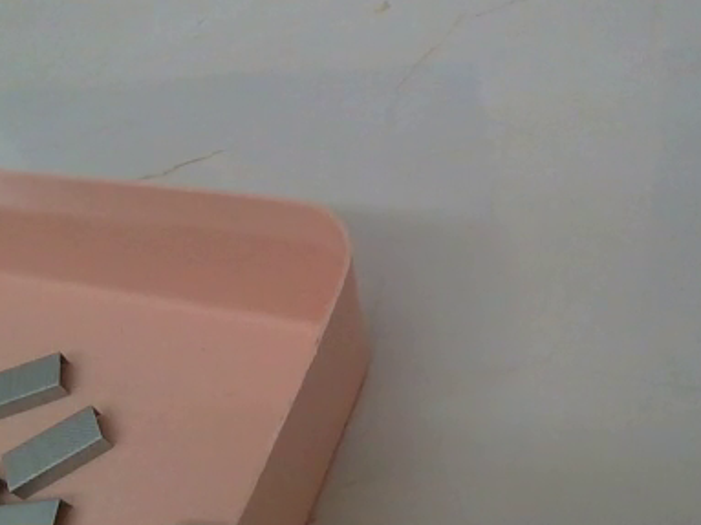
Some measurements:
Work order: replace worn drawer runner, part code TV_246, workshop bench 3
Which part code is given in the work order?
The part code given is TV_246.
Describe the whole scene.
A shallow pink tray with a rounded corner sits on a pale surface marked with thin, crack-like lines. Several grey metal strips that look like staples lie in the tray, towards the lower left of the view.
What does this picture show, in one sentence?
It shows the corner of a pink tray holding a few grey metal strips, resting on a pale surface.
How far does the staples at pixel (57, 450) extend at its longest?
I'd say 2.7 centimetres.
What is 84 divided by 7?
It is 12.
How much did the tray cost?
The photo can't tell me what the tray cost.
